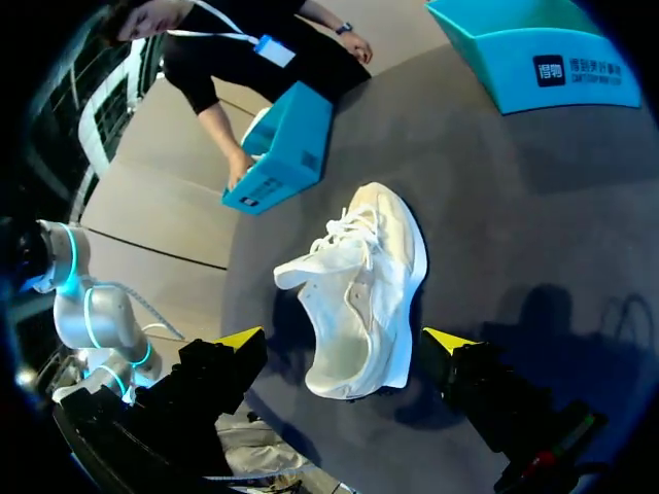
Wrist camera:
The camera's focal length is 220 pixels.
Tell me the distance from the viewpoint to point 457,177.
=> 10 inches.
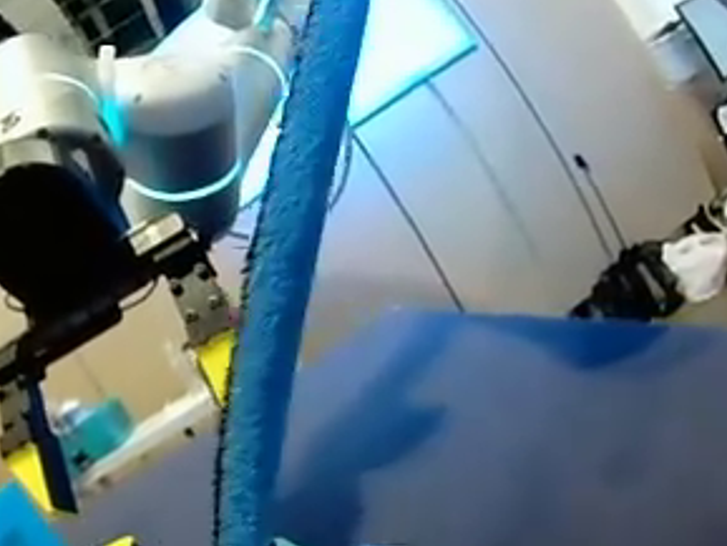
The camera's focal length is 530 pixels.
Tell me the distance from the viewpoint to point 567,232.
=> 91 inches.
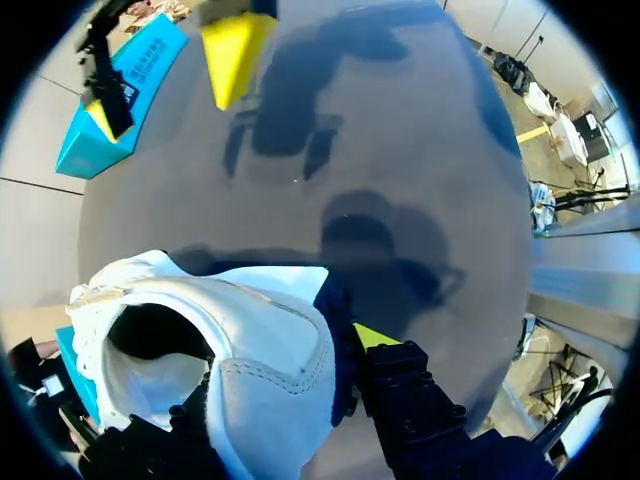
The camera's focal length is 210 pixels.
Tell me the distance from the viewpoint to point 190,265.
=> 9 inches.
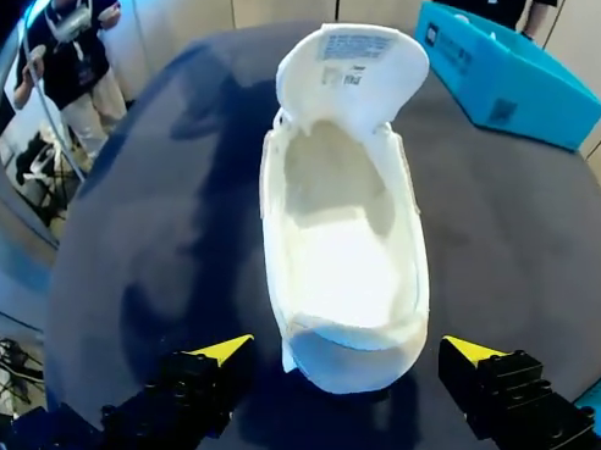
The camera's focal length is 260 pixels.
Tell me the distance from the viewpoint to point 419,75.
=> 4 inches.
